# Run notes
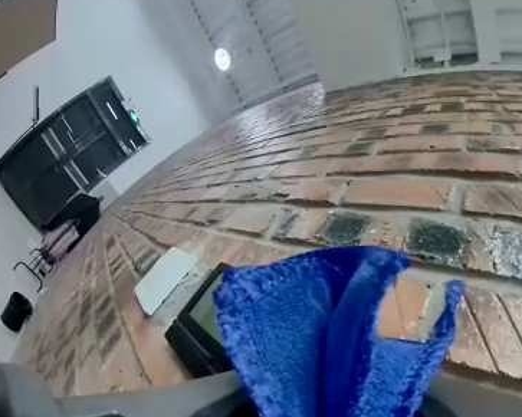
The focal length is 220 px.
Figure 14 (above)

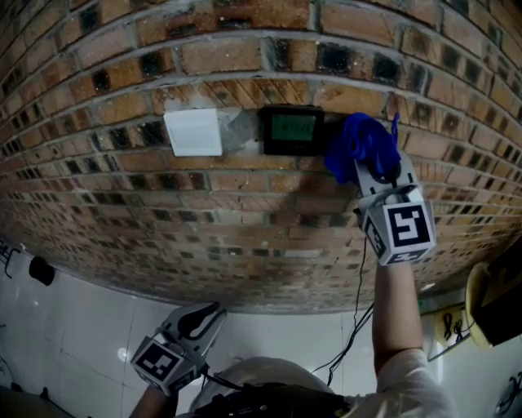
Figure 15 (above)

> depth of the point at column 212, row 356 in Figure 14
about 13.4 centimetres
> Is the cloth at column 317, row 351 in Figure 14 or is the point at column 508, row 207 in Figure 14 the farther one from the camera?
the point at column 508, row 207 in Figure 14
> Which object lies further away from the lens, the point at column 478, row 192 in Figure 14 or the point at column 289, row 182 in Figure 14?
the point at column 289, row 182 in Figure 14
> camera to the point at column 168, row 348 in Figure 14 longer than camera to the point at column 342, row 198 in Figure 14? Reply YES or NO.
NO
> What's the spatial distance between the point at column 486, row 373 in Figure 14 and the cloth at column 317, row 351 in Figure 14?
about 8.4 centimetres
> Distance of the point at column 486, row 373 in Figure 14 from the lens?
about 4.3 centimetres
